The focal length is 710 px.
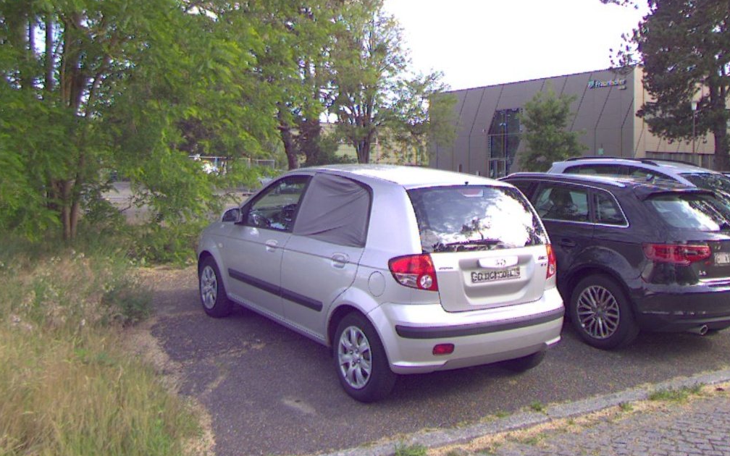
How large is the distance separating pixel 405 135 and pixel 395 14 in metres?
8.20

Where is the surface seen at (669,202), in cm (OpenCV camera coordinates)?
(251, -21, 604)

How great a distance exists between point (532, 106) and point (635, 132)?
1383 cm

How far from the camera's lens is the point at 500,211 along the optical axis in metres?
5.40

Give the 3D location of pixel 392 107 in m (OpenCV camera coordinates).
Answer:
(1.83, -7.71, 47.14)

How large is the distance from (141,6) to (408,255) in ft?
11.7

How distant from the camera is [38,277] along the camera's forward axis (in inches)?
254

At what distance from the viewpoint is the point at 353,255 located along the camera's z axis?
4724 mm

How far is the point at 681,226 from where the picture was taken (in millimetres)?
5933

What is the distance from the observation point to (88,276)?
6.64m

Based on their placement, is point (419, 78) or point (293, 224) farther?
point (419, 78)

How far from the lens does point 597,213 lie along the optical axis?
21.2 ft

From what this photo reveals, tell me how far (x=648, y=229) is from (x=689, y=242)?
0.33m

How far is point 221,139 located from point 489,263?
396 cm

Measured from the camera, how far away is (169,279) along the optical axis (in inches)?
327

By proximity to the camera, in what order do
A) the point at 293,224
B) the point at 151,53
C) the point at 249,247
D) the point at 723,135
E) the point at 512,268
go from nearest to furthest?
the point at 512,268 < the point at 293,224 < the point at 249,247 < the point at 151,53 < the point at 723,135

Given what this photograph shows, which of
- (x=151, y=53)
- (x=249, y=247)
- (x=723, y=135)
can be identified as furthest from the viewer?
(x=723, y=135)

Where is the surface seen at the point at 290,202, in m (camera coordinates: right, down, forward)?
(-0.58, -0.19, 5.51)

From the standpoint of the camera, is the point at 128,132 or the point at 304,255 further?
the point at 128,132

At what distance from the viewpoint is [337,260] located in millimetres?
4927

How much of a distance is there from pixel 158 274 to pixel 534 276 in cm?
503

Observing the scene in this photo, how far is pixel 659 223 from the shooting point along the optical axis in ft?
19.6

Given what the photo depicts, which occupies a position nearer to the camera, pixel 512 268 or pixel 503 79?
pixel 512 268
